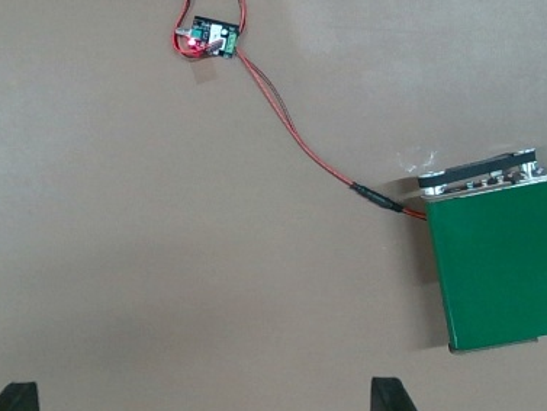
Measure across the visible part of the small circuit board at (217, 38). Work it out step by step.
Physical size ≈ 4.9 cm
Edge pixels: (190, 31), (235, 43)
Size in the image = √((235 − 190)² + (43 − 31)²) = 47 px
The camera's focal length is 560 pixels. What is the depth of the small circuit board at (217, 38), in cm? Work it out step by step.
Distance = focal length × physical size ÷ size in the image = 560 × 4.9 ÷ 47 = 58.4 cm
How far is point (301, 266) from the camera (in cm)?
61.8
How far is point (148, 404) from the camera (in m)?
0.65
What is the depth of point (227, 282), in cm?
62.5
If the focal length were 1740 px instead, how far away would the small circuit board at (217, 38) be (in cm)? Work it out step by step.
Distance = focal length × physical size ÷ size in the image = 1740 × 4.9 ÷ 47 = 181.4 cm
